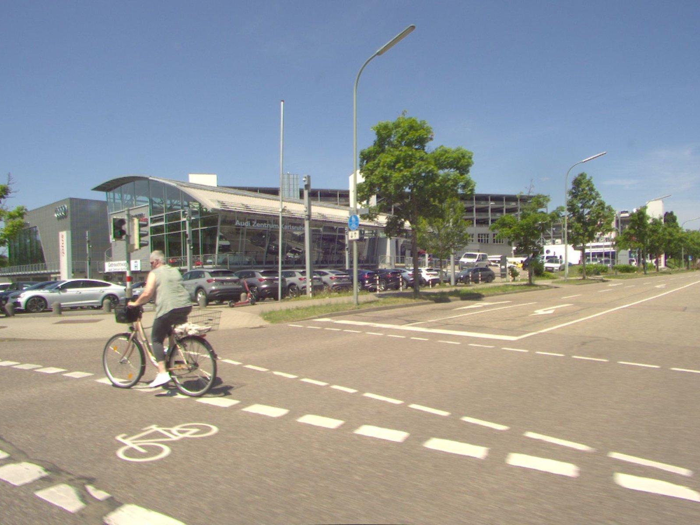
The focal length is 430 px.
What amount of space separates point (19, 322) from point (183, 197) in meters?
28.4

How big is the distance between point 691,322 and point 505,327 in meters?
5.47

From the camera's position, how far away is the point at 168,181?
40.1 meters

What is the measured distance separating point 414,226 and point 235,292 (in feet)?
27.8

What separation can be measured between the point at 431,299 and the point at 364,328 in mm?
7889

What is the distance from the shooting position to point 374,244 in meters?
54.4

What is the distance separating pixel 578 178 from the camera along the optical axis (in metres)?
36.0

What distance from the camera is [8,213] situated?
17677 mm

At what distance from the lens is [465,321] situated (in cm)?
1244

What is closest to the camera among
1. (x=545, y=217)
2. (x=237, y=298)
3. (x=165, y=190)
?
(x=237, y=298)

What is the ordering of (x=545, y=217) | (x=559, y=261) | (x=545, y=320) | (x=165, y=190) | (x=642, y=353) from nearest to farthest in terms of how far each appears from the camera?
(x=642, y=353) → (x=545, y=320) → (x=545, y=217) → (x=165, y=190) → (x=559, y=261)

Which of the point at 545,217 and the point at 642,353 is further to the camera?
the point at 545,217

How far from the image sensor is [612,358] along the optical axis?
7.20 meters

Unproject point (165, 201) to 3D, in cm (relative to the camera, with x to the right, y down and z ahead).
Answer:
(-1790, -573, 4217)

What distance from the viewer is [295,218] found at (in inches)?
1692

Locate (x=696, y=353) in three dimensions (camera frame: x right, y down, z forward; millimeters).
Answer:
(6194, 1570, 7538)

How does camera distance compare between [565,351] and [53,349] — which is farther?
[53,349]

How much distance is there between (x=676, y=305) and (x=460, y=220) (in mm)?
14285

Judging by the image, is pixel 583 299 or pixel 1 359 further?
pixel 583 299

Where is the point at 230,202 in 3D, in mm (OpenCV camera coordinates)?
(-10178, -4934, 37051)

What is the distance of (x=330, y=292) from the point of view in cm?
2130

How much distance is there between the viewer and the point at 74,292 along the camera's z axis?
19067 mm

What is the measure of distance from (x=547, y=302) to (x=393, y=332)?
10889 mm
